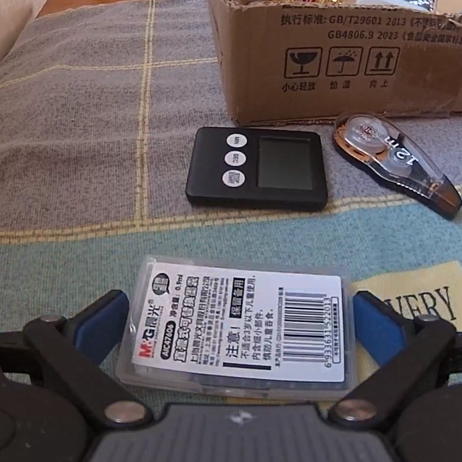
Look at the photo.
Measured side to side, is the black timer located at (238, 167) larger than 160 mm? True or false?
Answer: False
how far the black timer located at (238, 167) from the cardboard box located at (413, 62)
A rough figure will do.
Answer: Roughly 123 mm
